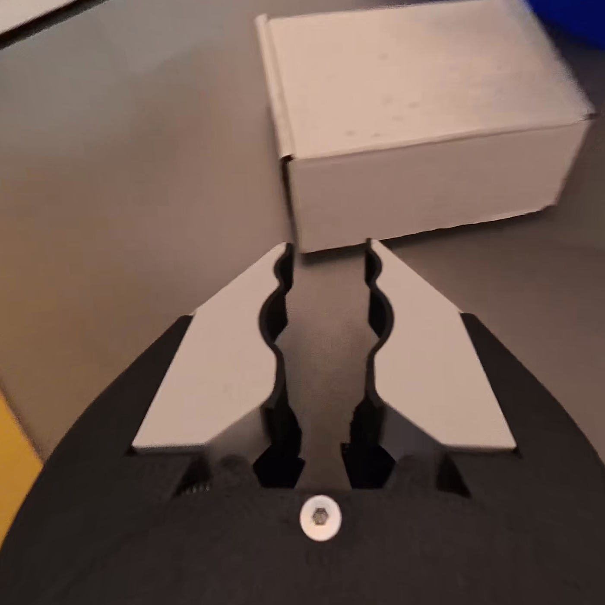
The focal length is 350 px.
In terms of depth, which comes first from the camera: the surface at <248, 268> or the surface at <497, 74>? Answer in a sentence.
In the comparison between the surface at <248, 268> and the surface at <497, 74>, the closer to the camera is the surface at <248, 268>.
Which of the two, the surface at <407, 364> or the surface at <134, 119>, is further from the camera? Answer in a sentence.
Comparing how far the surface at <407, 364> and the surface at <134, 119> are from the camera, the farther is the surface at <134, 119>.
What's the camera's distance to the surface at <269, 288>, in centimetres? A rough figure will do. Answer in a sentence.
The surface at <269, 288> lies at roughly 11 centimeters from the camera.
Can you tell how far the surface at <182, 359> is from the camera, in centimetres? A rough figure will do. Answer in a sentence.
The surface at <182, 359> is at a depth of 9 centimeters.
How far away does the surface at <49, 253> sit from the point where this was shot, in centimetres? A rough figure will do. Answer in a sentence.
The distance between the lens and the surface at <49, 253> is 21 centimeters.
